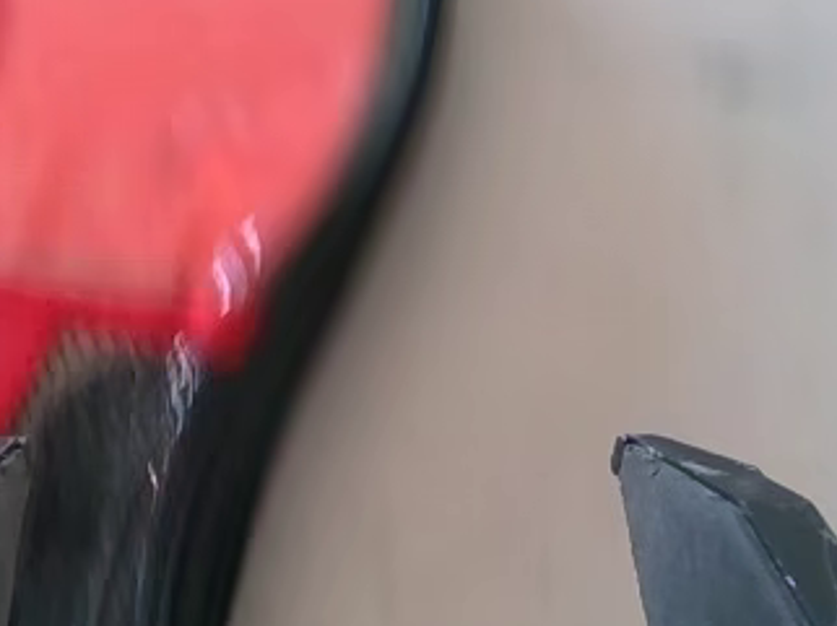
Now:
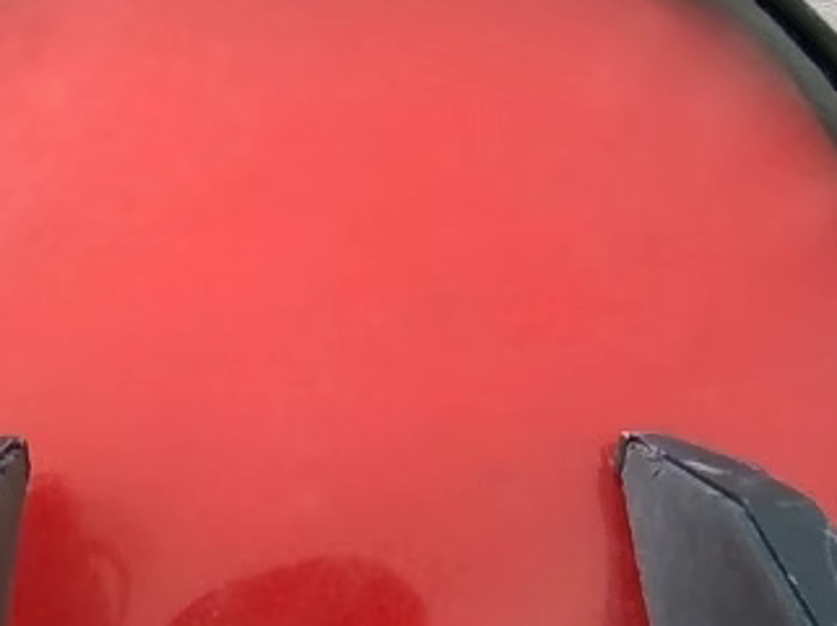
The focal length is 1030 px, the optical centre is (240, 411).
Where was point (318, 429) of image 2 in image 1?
[138, 37]
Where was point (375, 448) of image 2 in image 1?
[170, 32]
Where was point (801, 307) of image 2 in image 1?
out of view
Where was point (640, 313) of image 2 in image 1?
out of view
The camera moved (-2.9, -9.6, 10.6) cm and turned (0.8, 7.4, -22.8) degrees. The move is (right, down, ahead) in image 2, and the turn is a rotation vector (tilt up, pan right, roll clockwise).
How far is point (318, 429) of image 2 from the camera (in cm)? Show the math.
Match in image 1: (138, 37)
Lens distortion: small
Corrected for the turn = (138, 37) rotated by (-0.8, -7.4, 22.8) degrees = (158, 12)
Parallax in y = 12 - 429 = -417 px
Pixels from centre = 12 - 411 = -399 px
Depth = (focal length · move down - pixels from centre · move ahead) / parallax = (1030 · (-9.6) - (-399) · 10.6) / (-417) = (-9888 - (-4229.4)) / (-417) = -5658.6 / (-417) = 13.6 cm
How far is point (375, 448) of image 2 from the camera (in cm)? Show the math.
Match in image 1: (170, 32)
Lens distortion: small
Corrected for the turn = (170, 32) rotated by (-0.8, -7.4, 22.8) degrees = (190, 21)
Parallax in y = 21 - 448 = -427 px
Pixels from centre = 21 - 411 = -390 px
Depth = (focal length · move down - pixels from centre · move ahead) / parallax = (1030 · (-9.6) - (-390) · 10.6) / (-427) = (-9888 - (-4134)) / (-427) = -5754 / (-427) = 13.5 cm
